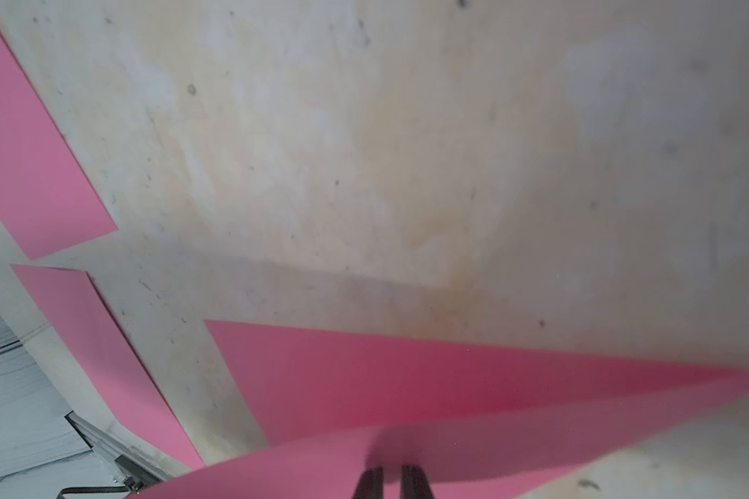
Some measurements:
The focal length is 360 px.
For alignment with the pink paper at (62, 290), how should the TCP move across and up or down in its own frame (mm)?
left 251, down 47
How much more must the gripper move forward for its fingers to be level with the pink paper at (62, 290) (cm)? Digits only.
17.1
